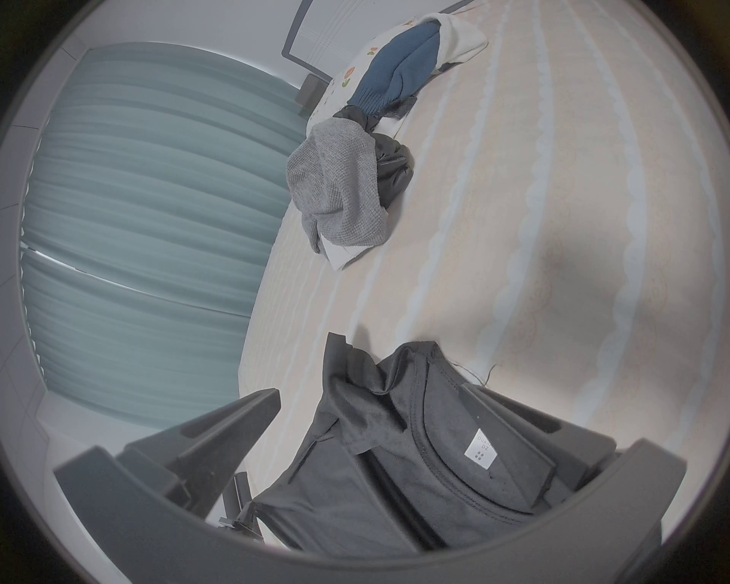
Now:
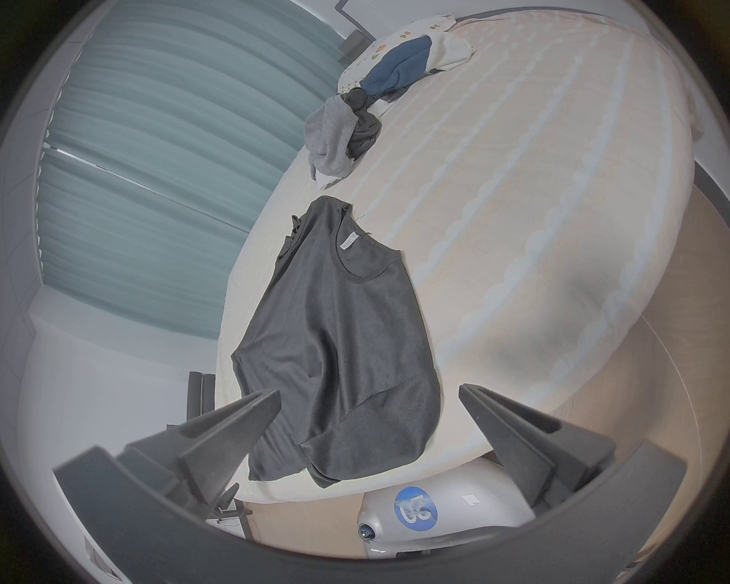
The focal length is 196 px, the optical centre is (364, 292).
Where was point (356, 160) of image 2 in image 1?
[390, 210]
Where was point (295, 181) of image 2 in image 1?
[289, 256]
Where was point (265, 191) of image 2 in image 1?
[256, 268]
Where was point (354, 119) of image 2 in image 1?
[370, 142]
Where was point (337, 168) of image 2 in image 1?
[369, 231]
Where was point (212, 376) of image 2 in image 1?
[244, 474]
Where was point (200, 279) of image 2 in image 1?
[208, 375]
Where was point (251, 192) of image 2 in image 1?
[241, 273]
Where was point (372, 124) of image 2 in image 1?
[397, 146]
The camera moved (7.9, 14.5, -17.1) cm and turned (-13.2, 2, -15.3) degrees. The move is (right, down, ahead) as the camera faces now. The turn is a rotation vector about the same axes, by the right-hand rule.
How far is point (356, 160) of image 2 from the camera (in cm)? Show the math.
Same point in image 1: (390, 210)
Lens distortion: too large to triangulate
Depth by eye ~ 39.0 cm
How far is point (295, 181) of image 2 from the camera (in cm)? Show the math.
Same point in image 1: (289, 256)
Lens distortion: too large to triangulate
Depth by eye ~ 73.1 cm
